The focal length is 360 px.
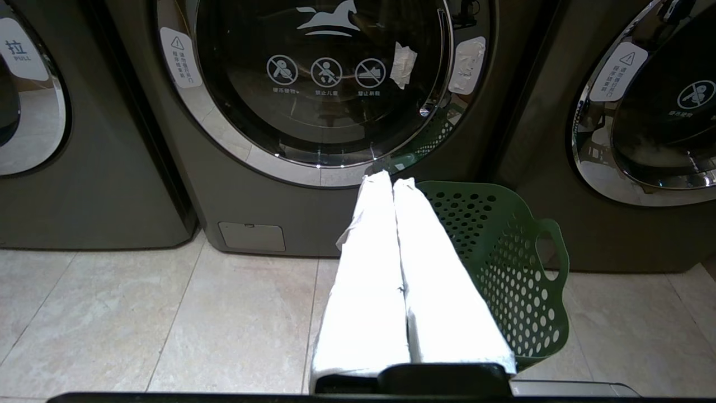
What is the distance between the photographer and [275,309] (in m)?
0.921

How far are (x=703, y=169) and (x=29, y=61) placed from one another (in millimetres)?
1257

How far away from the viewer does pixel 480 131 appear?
0.724 meters

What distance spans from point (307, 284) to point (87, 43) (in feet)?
2.240

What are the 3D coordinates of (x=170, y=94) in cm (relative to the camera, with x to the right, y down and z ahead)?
(-32.1, -19.7, 63.0)

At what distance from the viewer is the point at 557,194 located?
800 mm

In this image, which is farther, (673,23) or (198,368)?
(198,368)

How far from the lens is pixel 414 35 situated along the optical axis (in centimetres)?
57.6

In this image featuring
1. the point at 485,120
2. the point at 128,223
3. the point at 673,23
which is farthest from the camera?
the point at 128,223

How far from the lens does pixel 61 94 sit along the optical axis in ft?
2.092

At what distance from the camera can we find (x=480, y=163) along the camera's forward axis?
0.804 meters

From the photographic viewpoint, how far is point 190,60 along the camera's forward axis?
1.901ft

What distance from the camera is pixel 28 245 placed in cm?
98.5

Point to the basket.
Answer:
(503, 263)

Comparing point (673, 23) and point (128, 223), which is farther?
point (128, 223)

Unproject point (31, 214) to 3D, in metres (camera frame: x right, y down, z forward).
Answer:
(-0.789, 0.014, 0.882)

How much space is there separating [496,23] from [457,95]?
0.130m

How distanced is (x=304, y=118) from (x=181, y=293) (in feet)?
1.930
